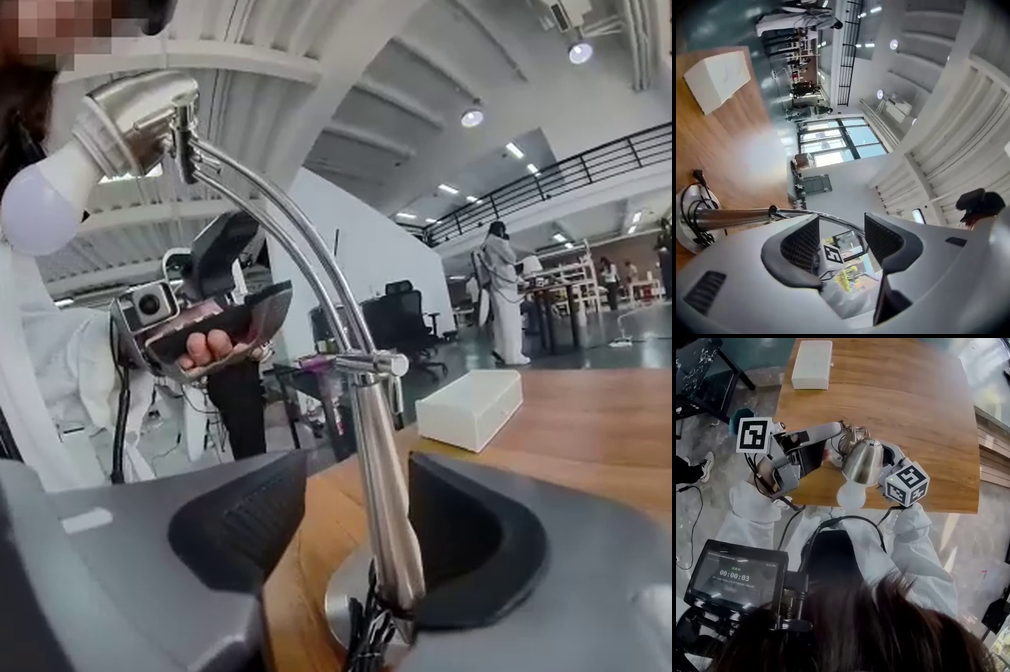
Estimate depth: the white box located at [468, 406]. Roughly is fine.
around 0.4 m
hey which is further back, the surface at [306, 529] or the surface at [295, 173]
the surface at [295, 173]
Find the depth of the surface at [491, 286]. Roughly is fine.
around 2.1 m
